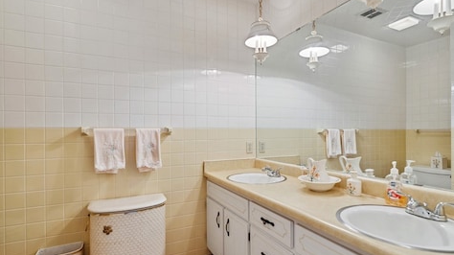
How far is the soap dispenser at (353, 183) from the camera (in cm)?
136.3
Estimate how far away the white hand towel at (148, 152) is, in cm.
191.3
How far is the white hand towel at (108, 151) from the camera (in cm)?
178.0
